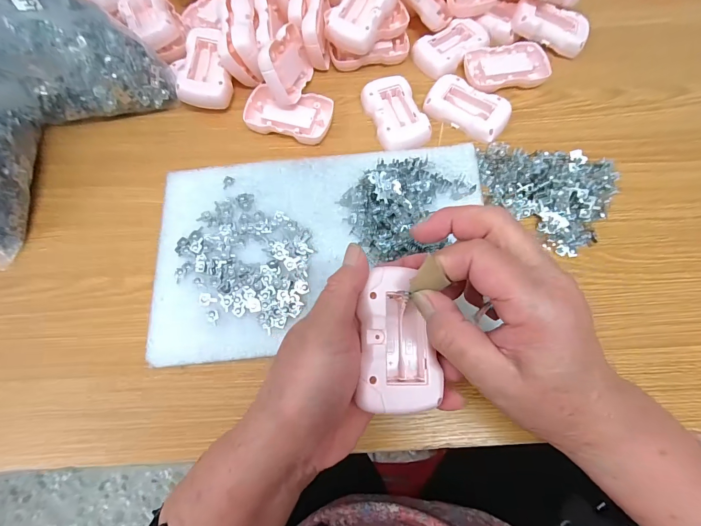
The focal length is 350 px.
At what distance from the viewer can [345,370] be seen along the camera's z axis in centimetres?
18.3

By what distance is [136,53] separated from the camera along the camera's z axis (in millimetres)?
340

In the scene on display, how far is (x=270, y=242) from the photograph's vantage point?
0.315m

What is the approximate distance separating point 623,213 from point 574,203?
6.0 centimetres

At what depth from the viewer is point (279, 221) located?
0.324 metres

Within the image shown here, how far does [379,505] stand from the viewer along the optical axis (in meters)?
0.311

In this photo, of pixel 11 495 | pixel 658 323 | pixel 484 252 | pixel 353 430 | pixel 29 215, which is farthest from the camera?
pixel 11 495

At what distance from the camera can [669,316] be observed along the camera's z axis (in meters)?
0.305

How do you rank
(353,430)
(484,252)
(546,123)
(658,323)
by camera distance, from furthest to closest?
(546,123)
(658,323)
(353,430)
(484,252)

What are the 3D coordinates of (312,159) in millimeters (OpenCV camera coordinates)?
(-38, -104, 348)

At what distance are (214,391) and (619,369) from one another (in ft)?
1.107

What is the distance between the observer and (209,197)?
33.4 cm

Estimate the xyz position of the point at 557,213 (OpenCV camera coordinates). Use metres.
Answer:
(0.192, -0.046, 0.324)

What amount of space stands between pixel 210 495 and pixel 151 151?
0.340 metres

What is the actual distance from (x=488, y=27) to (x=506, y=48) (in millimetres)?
42

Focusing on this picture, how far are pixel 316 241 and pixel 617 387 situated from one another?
0.232 meters

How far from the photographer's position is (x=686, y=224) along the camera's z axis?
1.098ft

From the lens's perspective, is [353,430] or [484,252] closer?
[484,252]

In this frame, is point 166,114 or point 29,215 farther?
point 166,114

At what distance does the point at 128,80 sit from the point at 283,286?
0.259m

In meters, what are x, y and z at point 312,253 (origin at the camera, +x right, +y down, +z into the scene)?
(-0.033, -0.008, 0.311)

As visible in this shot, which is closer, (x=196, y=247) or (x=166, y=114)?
(x=196, y=247)

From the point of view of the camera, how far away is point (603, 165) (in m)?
0.344
